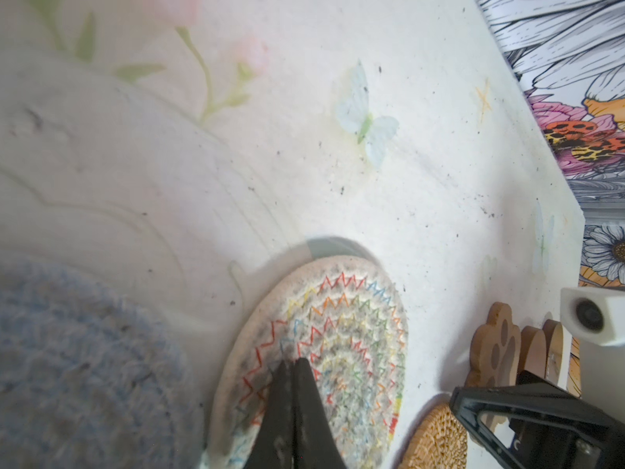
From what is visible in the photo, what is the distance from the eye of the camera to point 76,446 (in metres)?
0.061

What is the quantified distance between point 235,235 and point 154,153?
1.30 inches

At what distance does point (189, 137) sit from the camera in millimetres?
76

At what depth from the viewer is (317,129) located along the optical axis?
0.354 feet

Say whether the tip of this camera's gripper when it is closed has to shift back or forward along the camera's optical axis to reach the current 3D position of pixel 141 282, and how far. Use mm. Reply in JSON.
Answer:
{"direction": "back", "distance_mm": 24}

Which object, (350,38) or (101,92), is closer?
(101,92)

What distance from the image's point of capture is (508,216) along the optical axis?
0.271 metres

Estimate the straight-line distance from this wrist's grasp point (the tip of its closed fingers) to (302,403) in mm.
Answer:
23

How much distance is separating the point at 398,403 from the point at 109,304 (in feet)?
0.468

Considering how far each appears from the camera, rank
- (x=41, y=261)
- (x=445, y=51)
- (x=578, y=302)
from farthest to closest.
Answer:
(x=578, y=302)
(x=445, y=51)
(x=41, y=261)

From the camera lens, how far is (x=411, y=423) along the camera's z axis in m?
0.175

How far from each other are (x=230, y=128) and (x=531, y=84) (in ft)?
1.296

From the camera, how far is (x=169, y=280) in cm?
7.6

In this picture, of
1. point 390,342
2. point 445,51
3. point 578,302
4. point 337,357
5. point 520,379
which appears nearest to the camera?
point 337,357

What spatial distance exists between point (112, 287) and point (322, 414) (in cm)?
6.4

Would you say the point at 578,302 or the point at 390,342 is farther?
the point at 578,302

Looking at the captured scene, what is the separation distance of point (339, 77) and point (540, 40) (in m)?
0.282

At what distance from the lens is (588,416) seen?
0.172m

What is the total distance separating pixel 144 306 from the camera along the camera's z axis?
7.2 cm

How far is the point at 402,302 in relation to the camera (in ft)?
0.518

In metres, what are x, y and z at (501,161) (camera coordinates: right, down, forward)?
(0.170, -0.062, 0.249)

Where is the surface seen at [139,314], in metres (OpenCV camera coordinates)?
(-0.048, 0.021, 0.070)

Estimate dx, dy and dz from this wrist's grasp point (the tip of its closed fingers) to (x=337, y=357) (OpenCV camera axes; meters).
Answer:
(0.017, 0.001, 0.020)

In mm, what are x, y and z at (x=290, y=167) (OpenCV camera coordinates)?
(-9, -24, 101)

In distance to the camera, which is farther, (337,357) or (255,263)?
(337,357)

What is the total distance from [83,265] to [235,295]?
0.141ft

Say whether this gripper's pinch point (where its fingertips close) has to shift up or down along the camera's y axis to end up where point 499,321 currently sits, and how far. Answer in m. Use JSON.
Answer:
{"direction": "down", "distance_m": 0.024}
